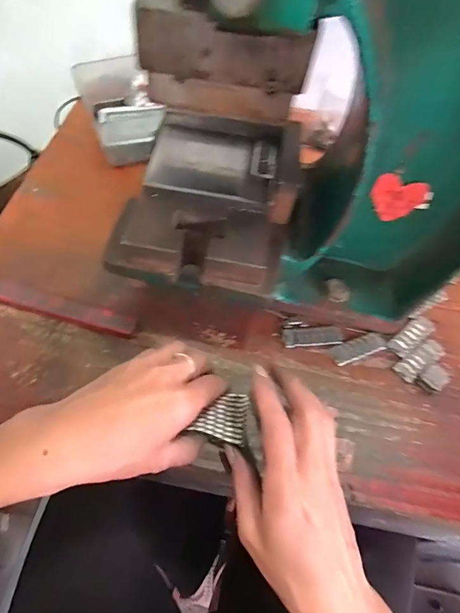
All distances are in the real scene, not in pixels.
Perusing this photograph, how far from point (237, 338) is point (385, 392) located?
0.13 metres

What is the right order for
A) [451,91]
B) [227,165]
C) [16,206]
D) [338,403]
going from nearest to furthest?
[451,91] → [227,165] → [338,403] → [16,206]

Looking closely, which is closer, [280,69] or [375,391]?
[280,69]

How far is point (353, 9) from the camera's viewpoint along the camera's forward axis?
6.92 inches

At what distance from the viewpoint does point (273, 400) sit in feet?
0.81

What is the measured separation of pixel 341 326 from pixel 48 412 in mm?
258

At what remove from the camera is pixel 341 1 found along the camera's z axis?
17.2cm

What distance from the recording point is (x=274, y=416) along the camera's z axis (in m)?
0.24

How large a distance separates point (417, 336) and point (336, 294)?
0.08m

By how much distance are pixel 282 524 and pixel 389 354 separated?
0.635 feet

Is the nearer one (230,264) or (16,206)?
(230,264)

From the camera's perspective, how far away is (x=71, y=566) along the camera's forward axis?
17.04 inches

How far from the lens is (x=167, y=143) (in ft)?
1.03

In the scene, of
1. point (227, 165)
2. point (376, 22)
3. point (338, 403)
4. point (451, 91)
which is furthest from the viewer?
point (338, 403)

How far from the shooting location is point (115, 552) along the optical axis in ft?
1.47

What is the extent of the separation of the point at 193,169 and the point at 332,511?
251 millimetres

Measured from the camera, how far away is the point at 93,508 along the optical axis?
46.0 centimetres

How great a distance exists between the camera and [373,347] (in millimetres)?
366

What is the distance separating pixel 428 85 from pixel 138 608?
1.803 ft

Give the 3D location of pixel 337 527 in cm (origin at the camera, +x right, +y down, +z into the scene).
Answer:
(6.3, 13.0, 24.1)

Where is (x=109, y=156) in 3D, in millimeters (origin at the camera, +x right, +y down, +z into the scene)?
(-140, -174, 435)

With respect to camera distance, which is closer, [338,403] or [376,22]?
[376,22]

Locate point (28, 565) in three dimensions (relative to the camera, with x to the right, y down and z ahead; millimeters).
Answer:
(-229, 292, 432)
